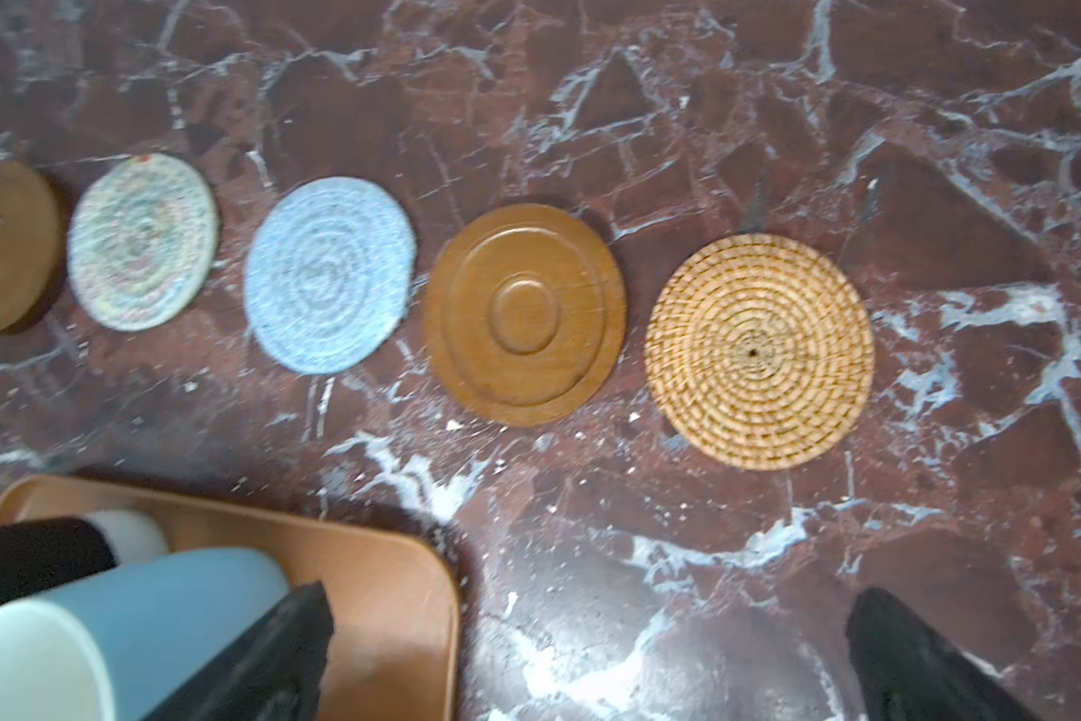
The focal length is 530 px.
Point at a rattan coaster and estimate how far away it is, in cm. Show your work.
Location: (759, 328)
Opposite edges: (681, 432), (840, 272)
Size in the image = sqrt((840 - 681)^2 + (432 - 272)^2) = 226 px
True size: about 10.6 cm
Depth = focal length * true size / size in the image = 530 * 10.6 / 226 = 24.9 cm
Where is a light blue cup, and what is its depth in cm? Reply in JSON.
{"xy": [96, 632], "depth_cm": 19.7}
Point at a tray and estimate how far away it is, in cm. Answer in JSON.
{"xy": [391, 590], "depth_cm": 28.1}
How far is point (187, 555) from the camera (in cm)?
26.2
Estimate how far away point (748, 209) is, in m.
0.269
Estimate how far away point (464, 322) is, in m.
0.283
